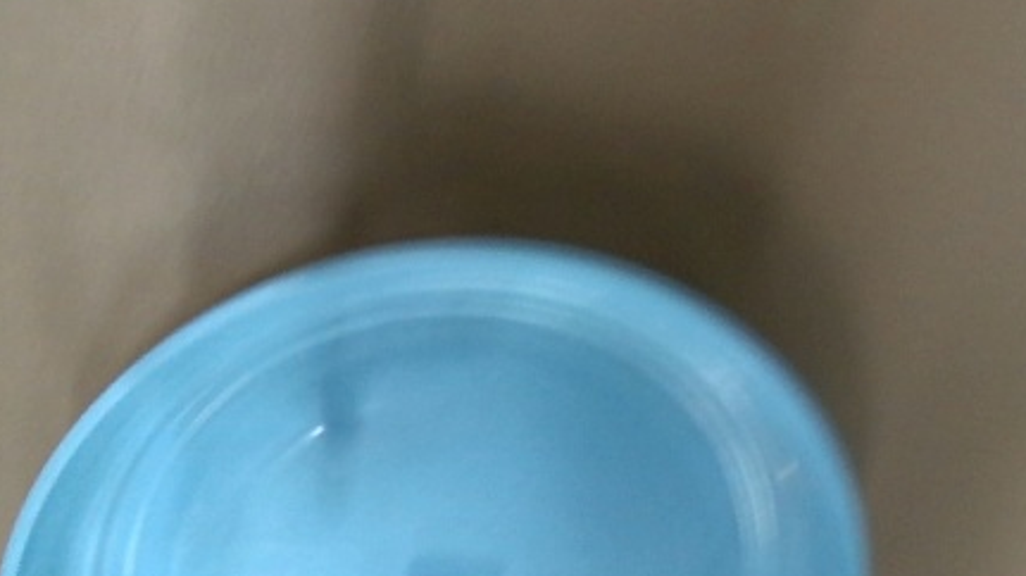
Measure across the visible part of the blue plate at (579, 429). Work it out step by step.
True span ≈ 19.0 cm
Edges: (3, 560), (867, 560)
Span in pixels = 867 - 3 = 864 px
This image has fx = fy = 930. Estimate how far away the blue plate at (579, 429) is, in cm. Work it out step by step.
Distance = focal length × true span / span in pixels = 930 × 19.0 / 864 = 20.5 cm
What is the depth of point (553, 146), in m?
0.203
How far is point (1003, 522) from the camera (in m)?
0.256
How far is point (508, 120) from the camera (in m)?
0.199
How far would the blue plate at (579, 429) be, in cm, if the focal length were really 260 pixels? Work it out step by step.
Distance = focal length × true span / span in pixels = 260 × 19.0 / 864 = 5.7 cm
